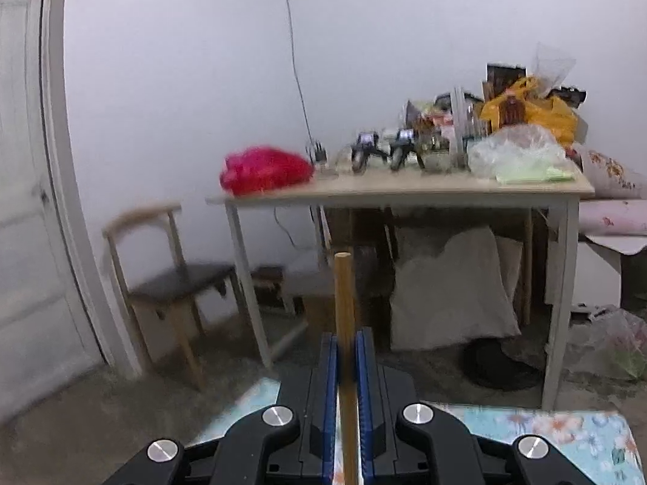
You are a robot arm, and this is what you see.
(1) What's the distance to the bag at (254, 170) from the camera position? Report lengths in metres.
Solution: 1.170 m
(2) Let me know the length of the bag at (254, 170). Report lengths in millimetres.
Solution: 301 mm
